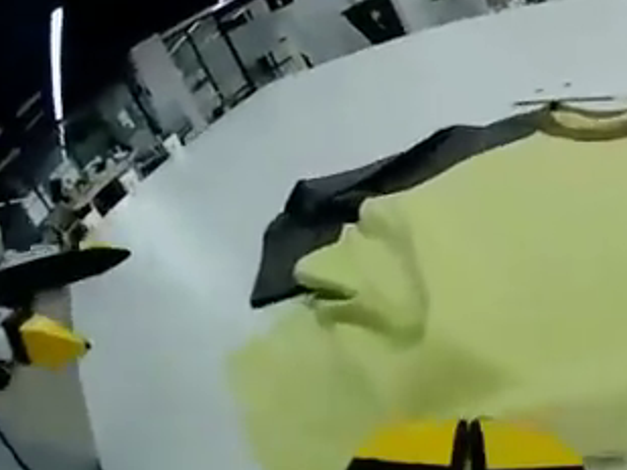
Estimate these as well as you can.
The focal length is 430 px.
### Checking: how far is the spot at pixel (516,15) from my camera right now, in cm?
That's 83.2 cm.

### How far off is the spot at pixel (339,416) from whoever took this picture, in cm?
Maybe 23.6 cm.

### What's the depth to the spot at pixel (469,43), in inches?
The depth is 31.0 in.

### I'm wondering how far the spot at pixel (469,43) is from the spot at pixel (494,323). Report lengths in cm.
approx 75.8 cm

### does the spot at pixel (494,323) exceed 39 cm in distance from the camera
no

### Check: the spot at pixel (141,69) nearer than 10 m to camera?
yes

